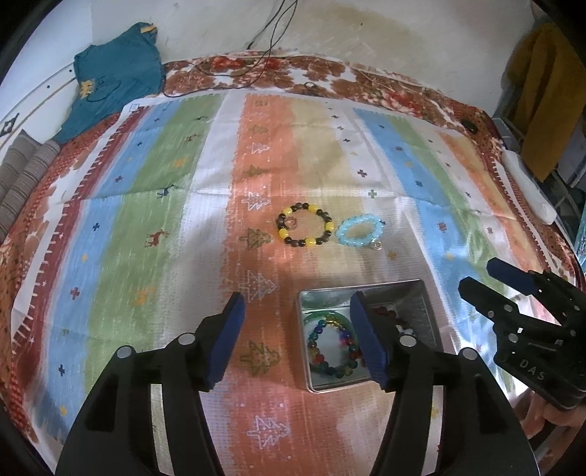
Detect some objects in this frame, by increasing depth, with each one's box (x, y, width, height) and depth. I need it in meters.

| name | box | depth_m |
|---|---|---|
| colorful beaded bracelet | [304, 310, 58, 69] | 0.210 |
| silver metal tray | [298, 280, 145, 113] | 0.229 |
| colorful beaded bracelet | [276, 202, 58, 45] | 0.305 |
| copper ring | [284, 217, 13, 13] | 0.311 |
| light blue beaded bracelet | [335, 214, 49, 36] | 0.312 |

